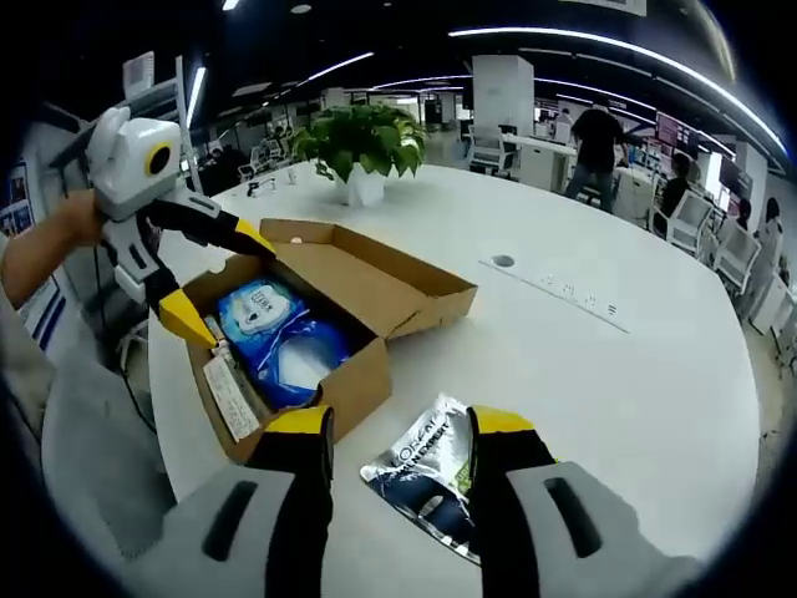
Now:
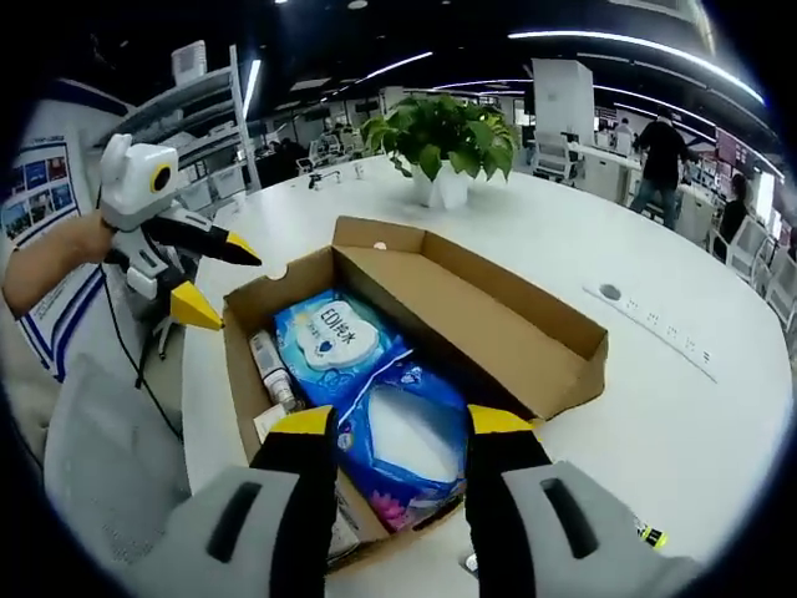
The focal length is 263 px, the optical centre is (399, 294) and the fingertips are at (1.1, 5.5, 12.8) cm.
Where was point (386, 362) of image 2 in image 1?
[291, 319]
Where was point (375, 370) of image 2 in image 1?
[283, 325]
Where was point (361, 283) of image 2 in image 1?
[280, 270]
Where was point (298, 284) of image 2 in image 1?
[234, 275]
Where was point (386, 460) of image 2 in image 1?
[286, 382]
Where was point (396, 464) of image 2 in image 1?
[292, 384]
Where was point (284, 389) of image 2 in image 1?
[226, 353]
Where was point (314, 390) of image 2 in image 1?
[246, 347]
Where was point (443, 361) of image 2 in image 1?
[330, 315]
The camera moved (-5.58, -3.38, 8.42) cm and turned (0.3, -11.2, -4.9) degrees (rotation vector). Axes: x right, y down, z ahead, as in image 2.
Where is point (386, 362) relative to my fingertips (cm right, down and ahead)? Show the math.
Match in image 1: (291, 319)
Lens distortion: small
With the camera's turn undone = (291, 319) rotated by (-0.3, 11.2, 4.9) degrees = (346, 312)
Parallax in y = 312 − 362 = -50 px
Pixels from centre = 312 − 294 = 18 px
Depth = (focal length × move down − pixels from centre × move ahead) ÷ parallax = (263 × (-3.38) − 18 × 8.42) ÷ (-50) = (-888.94 − 151.56) ÷ (-50) = -1040.5 ÷ (-50) = 20.8 cm
Right of the camera ≈ -1.0 cm
Down from the camera ≈ 5.6 cm
From the fingertips = (right, down, depth) − fingertips = (-1.0, 5.6, 20.8) − (1.1, 5.5, 12.8) = (-2.1, 0.1, 8.0) cm
Would closing now pinch that exact spot? no
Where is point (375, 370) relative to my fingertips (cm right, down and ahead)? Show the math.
Match in image 1: (283, 325)
Lens distortion: small
With the camera's turn undone = (283, 325) rotated by (-0.3, 11.2, 4.9) degrees = (338, 317)
Parallax in y = 317 − 370 = -53 px
Pixels from centre = 317 − 294 = 23 px
Depth = (focal length × move down − pixels from centre × move ahead) ÷ parallax = (263 × (-3.38) − 23 × 8.42) ÷ (-53) = (-888.94 − 193.66) ÷ (-53) = -1082.6 ÷ (-53) = 20.4 cm
Right of the camera ≈ -1.9 cm
Down from the camera ≈ 6.1 cm
From the fingertips = (right, down, depth) − fingertips = (-1.9, 6.1, 20.4) − (1.1, 5.5, 12.8) = (-3.0, 0.6, 7.6) cm
Would closing now pinch that exact spot? no
